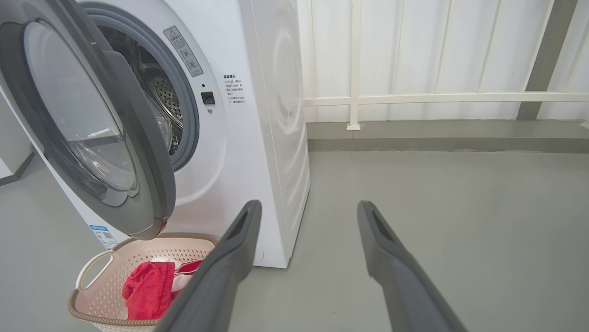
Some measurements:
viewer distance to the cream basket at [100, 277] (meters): 0.528
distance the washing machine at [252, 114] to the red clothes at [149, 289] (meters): 0.363
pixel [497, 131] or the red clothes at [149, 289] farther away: pixel [497, 131]
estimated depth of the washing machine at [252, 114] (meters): 0.408
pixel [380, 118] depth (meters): 1.234
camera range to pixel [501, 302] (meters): 0.468
